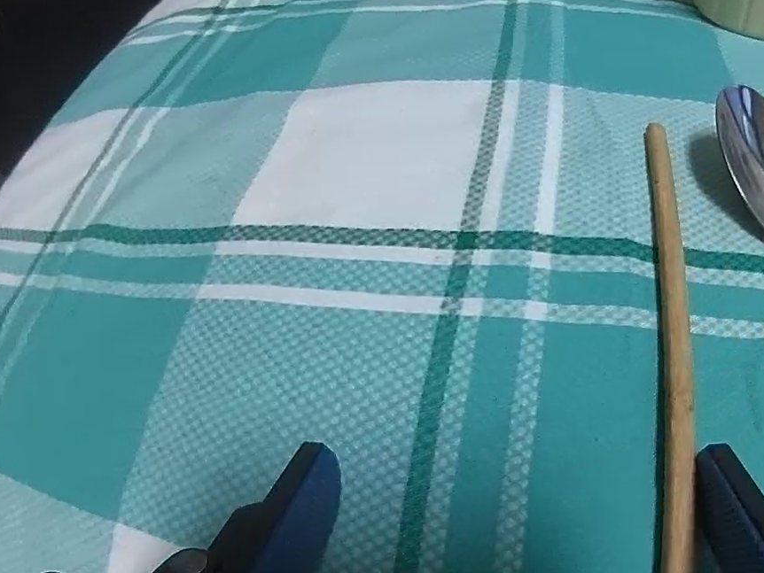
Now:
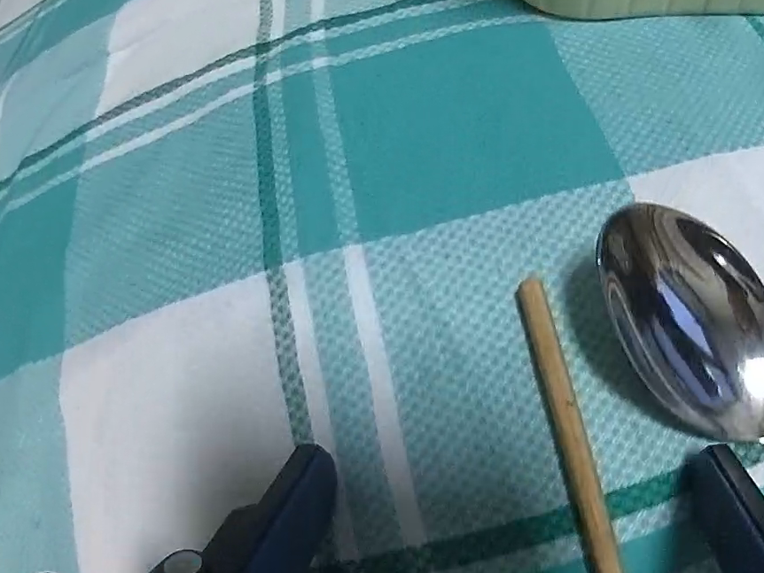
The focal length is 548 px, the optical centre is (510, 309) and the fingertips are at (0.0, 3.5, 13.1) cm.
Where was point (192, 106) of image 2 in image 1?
[455, 1]
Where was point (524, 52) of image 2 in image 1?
[696, 37]
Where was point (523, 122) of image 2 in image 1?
[685, 67]
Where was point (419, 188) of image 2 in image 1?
[609, 74]
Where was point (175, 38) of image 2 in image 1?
out of view
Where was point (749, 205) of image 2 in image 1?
out of view
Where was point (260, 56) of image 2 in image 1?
out of view
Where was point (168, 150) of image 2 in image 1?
[429, 17]
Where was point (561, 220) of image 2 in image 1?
[697, 113]
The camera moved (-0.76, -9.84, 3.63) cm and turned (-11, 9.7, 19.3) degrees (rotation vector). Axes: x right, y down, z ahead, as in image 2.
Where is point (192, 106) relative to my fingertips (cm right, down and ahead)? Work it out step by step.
Match in image 1: (455, 1)
Lens distortion: too large to triangulate
Depth by eye: about 15.8 cm
Right of the camera: about -11.0 cm
Down from the camera: about -7.0 cm
From the fingertips = (right, down, depth) - fingertips = (-11.0, -7.0, 15.8) - (0.0, 3.5, 13.1) = (-11.0, -10.5, 2.7) cm
Would closing now pinch that exact spot? no
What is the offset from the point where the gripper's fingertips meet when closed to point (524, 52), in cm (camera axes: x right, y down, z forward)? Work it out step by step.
Match in image 1: (696, 37)
Lens distortion: too large to triangulate
Depth by eye: about 16.1 cm
Right of the camera: about 0.4 cm
Down from the camera: about -8.2 cm
From the fingertips = (right, down, depth) - fingertips = (0.4, -8.2, 16.1) - (0.0, 3.5, 13.1) = (0.4, -11.7, 3.0) cm
Would closing now pinch that exact spot? no
